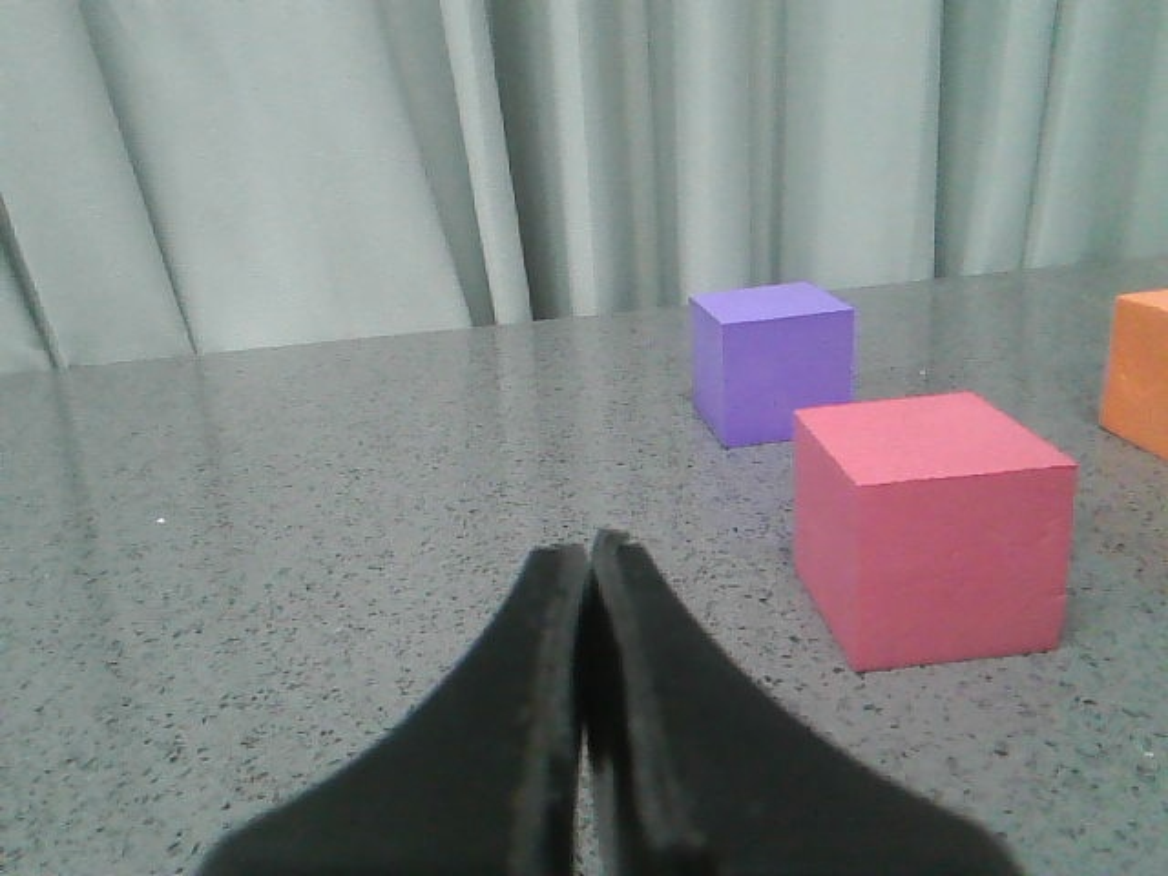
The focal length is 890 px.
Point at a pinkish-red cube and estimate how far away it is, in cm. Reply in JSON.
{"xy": [931, 526], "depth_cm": 24.1}
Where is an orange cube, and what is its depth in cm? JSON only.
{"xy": [1141, 371], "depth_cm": 36.9}
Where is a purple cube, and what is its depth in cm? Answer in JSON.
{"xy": [771, 358], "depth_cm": 39.8}
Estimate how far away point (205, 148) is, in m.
0.60
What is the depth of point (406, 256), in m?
0.63
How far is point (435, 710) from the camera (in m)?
0.08
